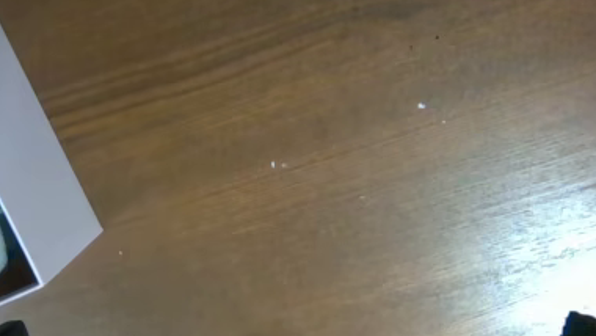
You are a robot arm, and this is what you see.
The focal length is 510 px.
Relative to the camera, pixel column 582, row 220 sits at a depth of 14.4in.
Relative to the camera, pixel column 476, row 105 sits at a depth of 13.7in.
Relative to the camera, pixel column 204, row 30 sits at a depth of 13.1in.
